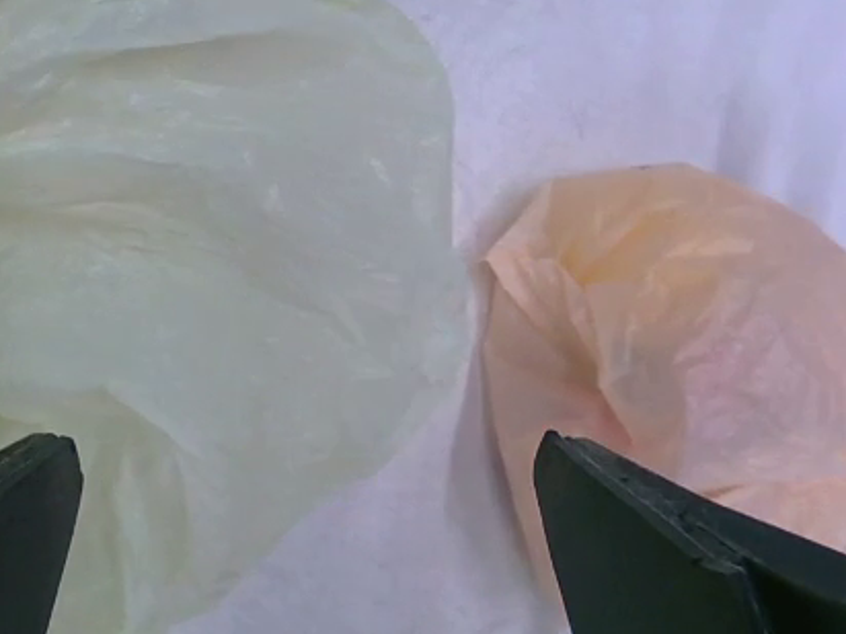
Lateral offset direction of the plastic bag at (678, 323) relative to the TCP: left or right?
right
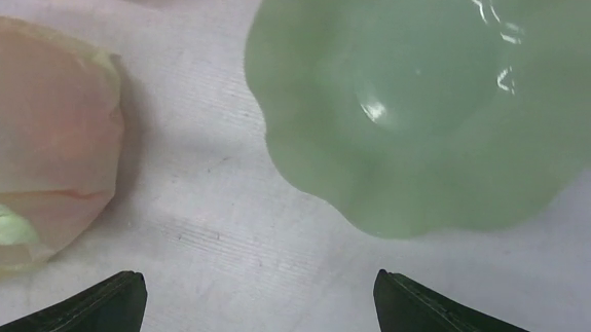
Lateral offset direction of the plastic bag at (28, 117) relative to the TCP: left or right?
left
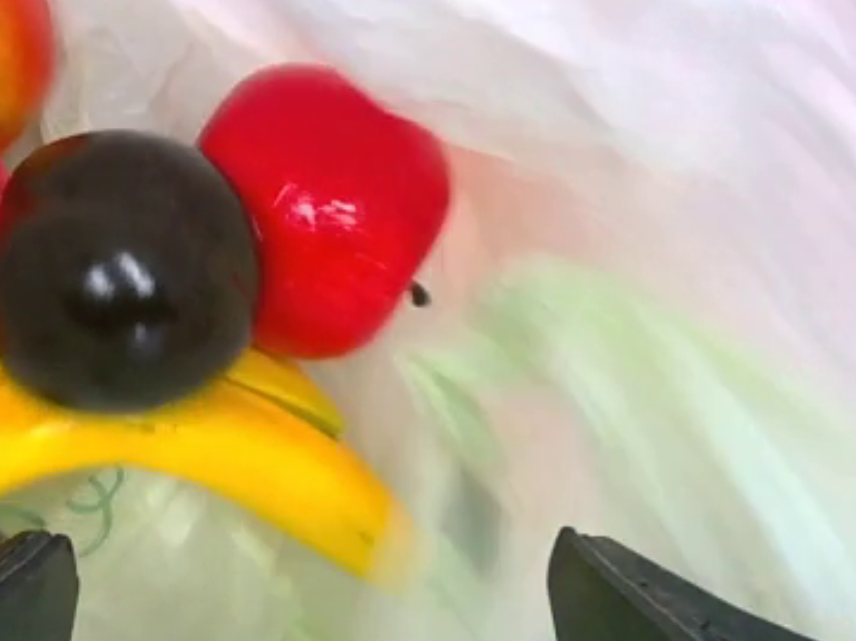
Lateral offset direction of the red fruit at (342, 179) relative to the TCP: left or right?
right
